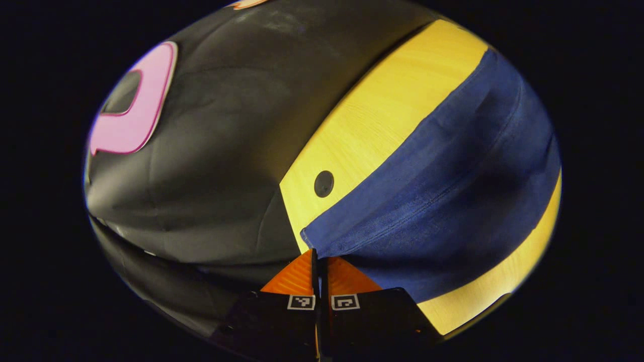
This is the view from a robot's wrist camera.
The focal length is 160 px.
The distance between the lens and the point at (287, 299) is 5.8 cm.
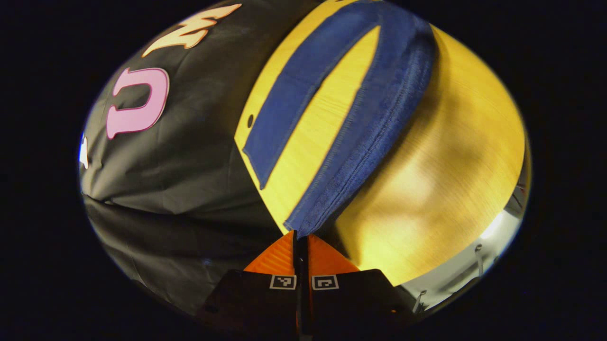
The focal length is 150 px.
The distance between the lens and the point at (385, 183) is 15.9 cm.
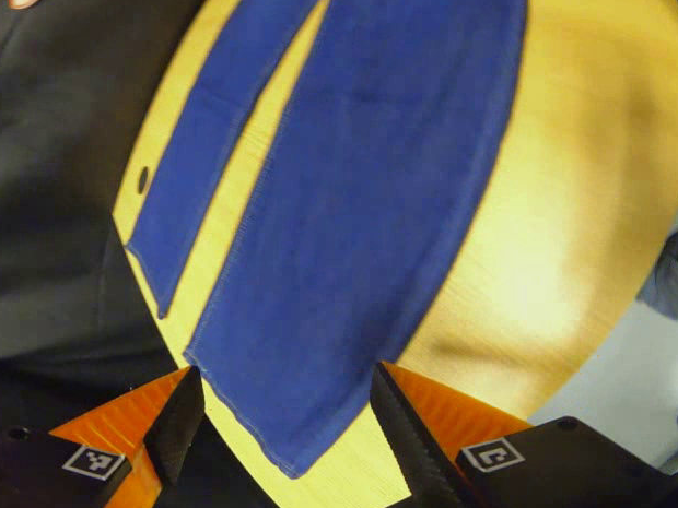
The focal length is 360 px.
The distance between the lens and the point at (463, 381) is 17.6 cm.
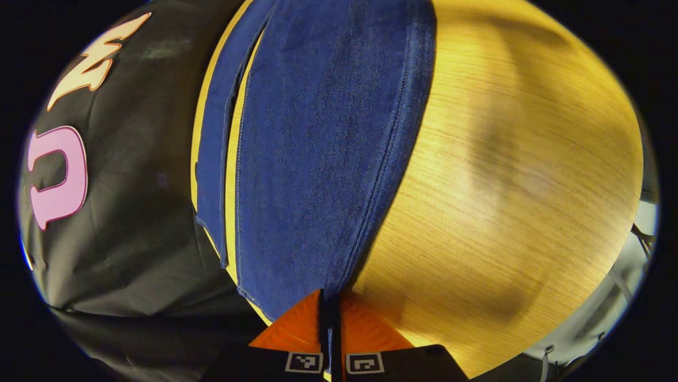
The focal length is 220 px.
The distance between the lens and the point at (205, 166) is 37.9 cm.
